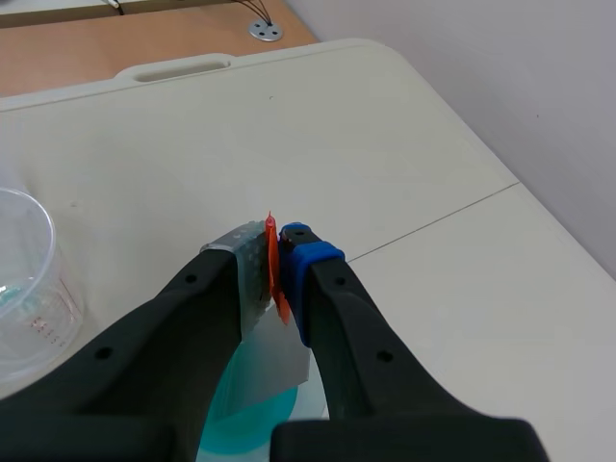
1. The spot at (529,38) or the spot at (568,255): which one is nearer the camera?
the spot at (568,255)
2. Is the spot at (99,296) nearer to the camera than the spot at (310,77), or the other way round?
the spot at (99,296)
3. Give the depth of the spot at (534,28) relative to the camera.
46.4 cm
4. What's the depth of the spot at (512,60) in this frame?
50.1 cm
